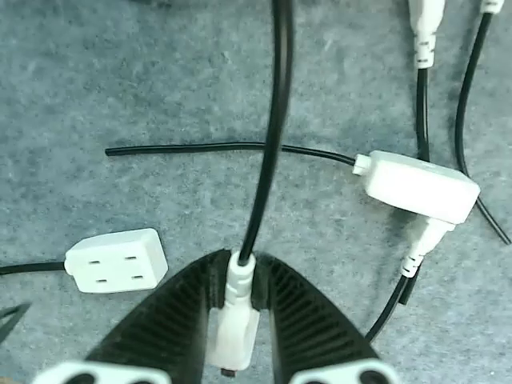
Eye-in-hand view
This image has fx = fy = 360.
the two-socket outlet block grip opening	3.2 centimeters
the loose plug near <424, 36> vs the white two-prong plug near <234, 316> closest	the white two-prong plug
the two-socket outlet block max extent	5.2 centimeters
the two-socket outlet block depth estimate	19.0 centimeters
3D distance between the white two-prong plug near <234, 316> and the two-socket outlet block near <116, 259>	10.4 centimeters
